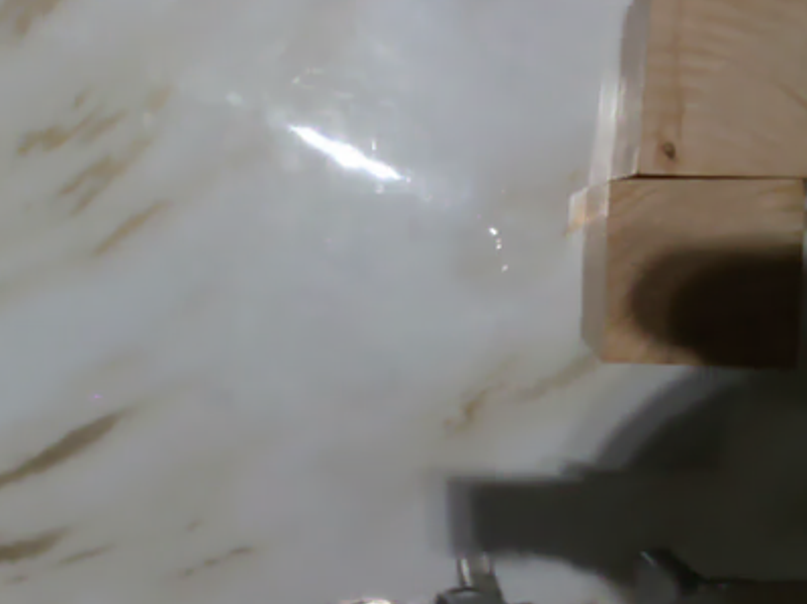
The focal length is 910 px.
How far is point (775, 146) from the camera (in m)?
0.23
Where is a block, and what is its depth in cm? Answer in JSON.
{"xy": [692, 249], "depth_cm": 23.3}
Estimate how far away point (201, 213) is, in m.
0.29
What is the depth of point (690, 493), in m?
0.29
